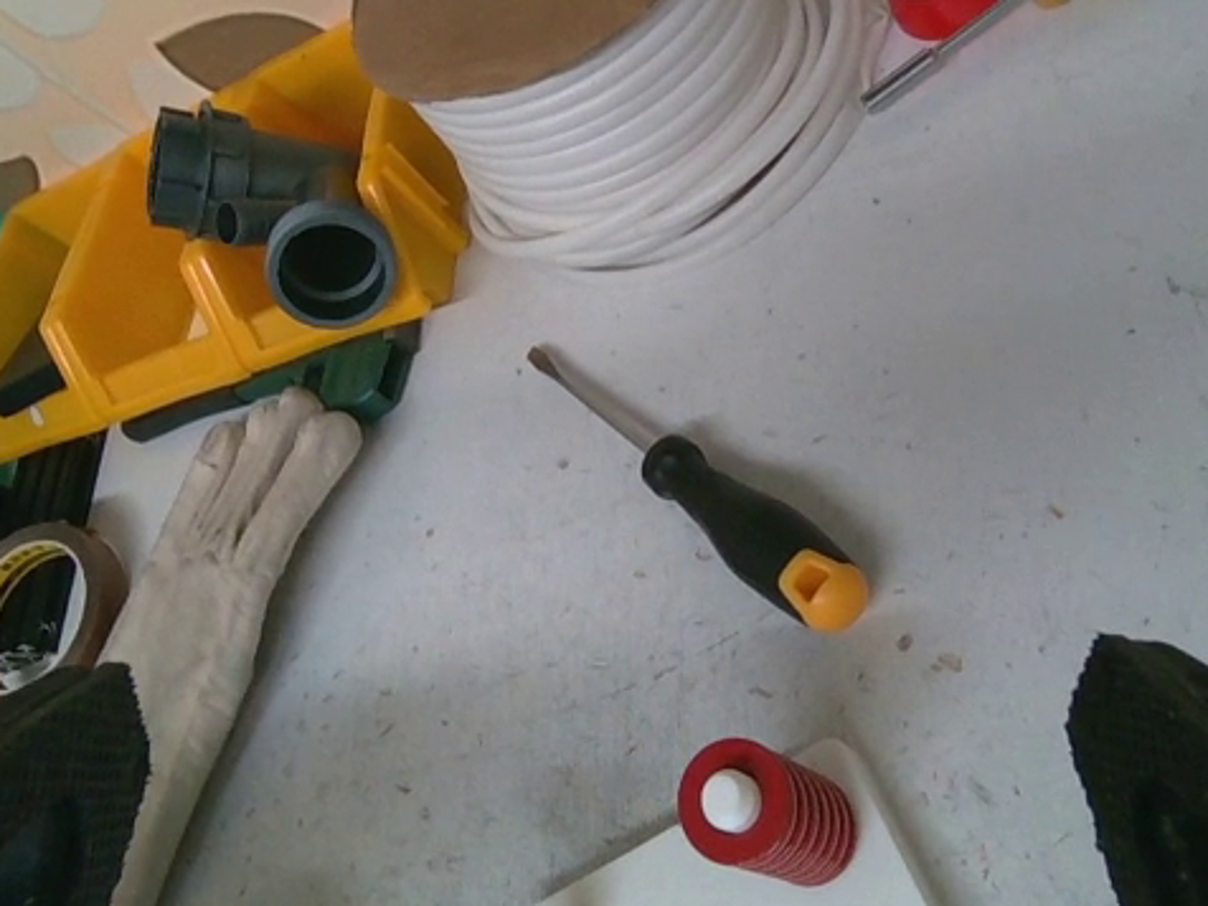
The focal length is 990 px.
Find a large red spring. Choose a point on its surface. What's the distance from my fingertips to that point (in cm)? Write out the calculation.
Where the fingertips would meet: pixel (588, 701), depth ≈ 9.6 cm
Large red spring: pixel (757, 810), depth ≈ 23.3 cm
Forward = object depth - fingertip depth = 23.3 - 9.6 = 13.7 cm
Right of the fingertips ≈ 4.2 cm
Down from the fingertips ≈ 7.4 cm
Total distance = √(forward² + right² + down²) = √(13.7² + 4.2² + 7.4²) = 16.1 cm
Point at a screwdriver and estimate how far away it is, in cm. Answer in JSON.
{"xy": [765, 536], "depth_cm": 31.4}
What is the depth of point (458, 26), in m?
0.378
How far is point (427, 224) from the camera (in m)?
0.477
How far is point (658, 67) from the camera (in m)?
0.359
